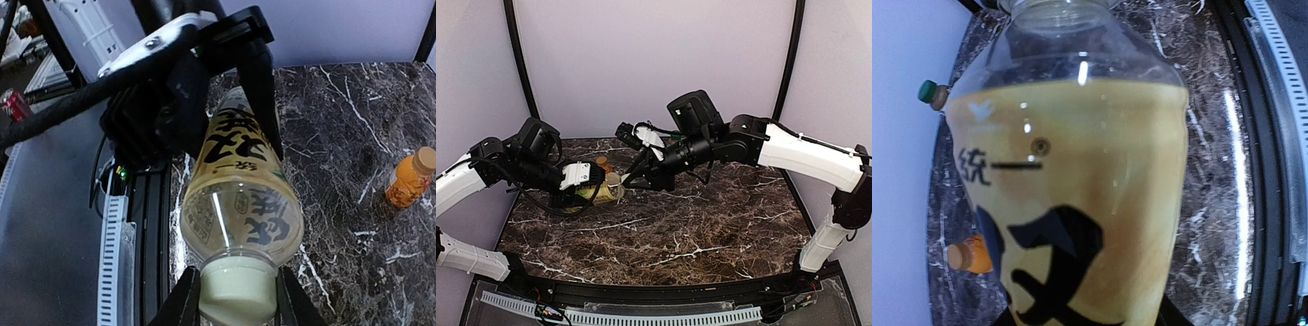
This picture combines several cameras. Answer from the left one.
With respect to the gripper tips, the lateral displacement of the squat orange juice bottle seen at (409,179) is 10.2 inches right.
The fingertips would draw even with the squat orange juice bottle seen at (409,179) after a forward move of 8.7 inches.
